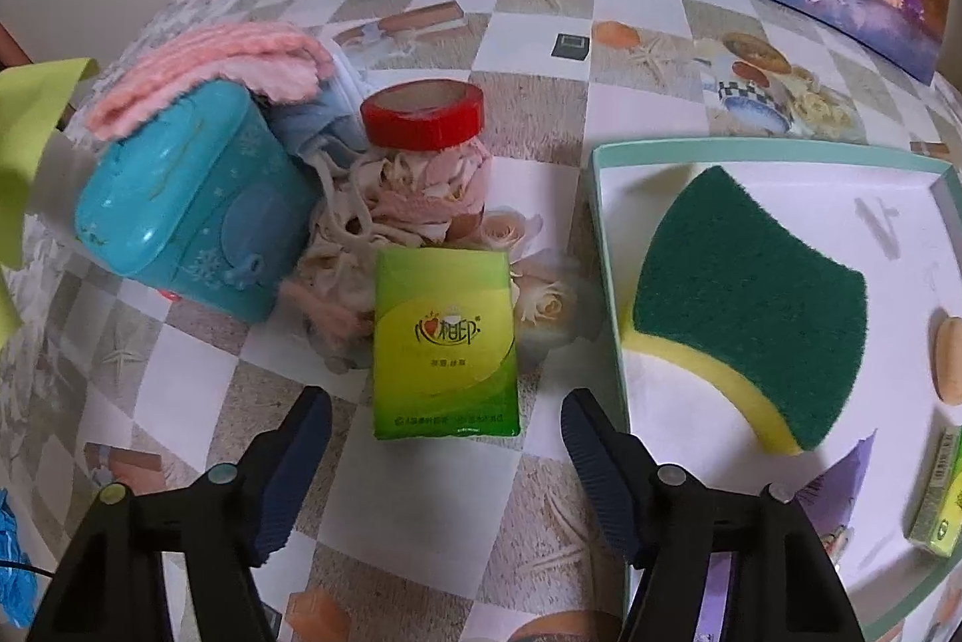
Looking at the gripper camera image, is the green tissue packet wider than 19 mm?
A. No
B. Yes
=> B. Yes
To be at the red lid, must the green-and-yellow scouring sponge go farther from the camera or closer to it?
A. farther
B. closer
=> A. farther
To place the green tissue packet at the green-and-yellow scouring sponge, which direction across the image would it travel, left or right?
A. left
B. right
=> B. right
Pretend the robot grabs the red lid and brings it to the green-and-yellow scouring sponge. Does the gripper carry it left or right in the frame?
A. left
B. right
=> B. right
relative to the green-and-yellow scouring sponge, is the red lid down or up in the photo
A. down
B. up
=> B. up
In this photo, which way must the red lid travel vertically to reach the green tissue packet: up or down?
A. down
B. up
=> A. down
